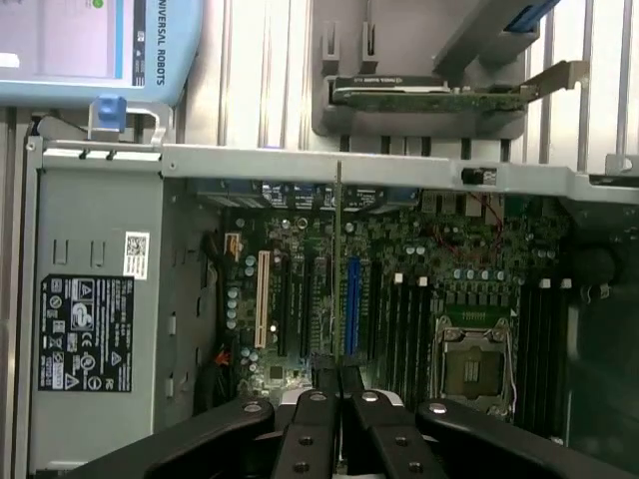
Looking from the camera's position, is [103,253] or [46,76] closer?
[103,253]

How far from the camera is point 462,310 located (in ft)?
1.21

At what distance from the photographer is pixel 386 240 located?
0.37 metres

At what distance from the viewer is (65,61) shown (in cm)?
34.4

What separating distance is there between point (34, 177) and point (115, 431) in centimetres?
14.5

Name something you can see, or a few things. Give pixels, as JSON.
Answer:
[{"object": "ram", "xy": [337, 259]}]

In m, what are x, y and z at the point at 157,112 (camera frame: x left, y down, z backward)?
(0.145, -0.118, -0.351)

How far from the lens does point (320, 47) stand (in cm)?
36.9

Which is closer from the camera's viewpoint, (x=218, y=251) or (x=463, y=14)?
(x=218, y=251)

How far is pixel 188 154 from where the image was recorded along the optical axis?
20.9 cm

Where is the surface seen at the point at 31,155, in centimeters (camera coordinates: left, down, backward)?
(15.3, -4.7, -20.7)

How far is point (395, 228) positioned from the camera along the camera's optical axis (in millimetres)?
366

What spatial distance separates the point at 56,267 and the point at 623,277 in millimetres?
398

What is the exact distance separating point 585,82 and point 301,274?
0.34 metres

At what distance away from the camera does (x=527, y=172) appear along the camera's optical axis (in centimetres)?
21.7

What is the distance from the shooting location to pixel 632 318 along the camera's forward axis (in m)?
0.30

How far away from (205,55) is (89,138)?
0.20m

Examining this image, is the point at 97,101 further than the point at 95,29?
No
